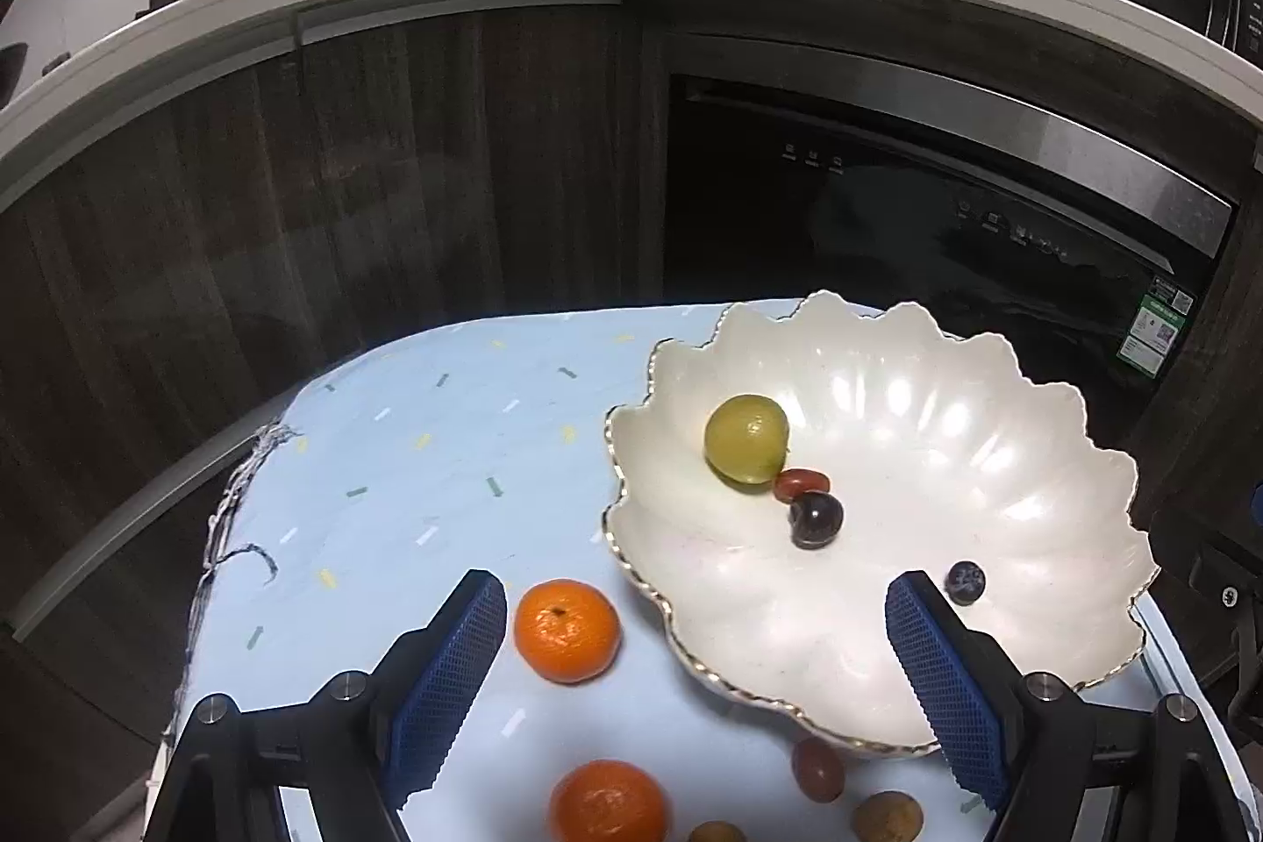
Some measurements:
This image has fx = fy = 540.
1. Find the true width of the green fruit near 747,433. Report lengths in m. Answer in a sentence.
The green fruit near 747,433 is approximately 0.04 m in width.
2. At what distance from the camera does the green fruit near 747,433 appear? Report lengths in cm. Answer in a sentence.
The green fruit near 747,433 is at a depth of 27 cm.
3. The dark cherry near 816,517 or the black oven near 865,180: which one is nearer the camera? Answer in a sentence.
When the dark cherry near 816,517 and the black oven near 865,180 are compared by distance to the camera, the closer is the dark cherry.
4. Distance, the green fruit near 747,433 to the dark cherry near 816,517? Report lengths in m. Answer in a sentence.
distance from the green fruit near 747,433 to the dark cherry near 816,517 is roughly 0.05 m
